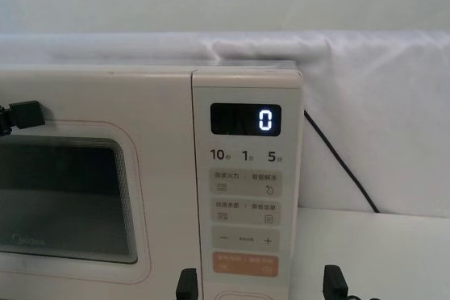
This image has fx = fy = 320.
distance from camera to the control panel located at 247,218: 0.259 m.
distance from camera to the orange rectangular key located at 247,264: 0.276 m.
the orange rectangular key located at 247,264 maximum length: 0.057 m.
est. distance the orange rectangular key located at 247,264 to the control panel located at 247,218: 0.045 m.
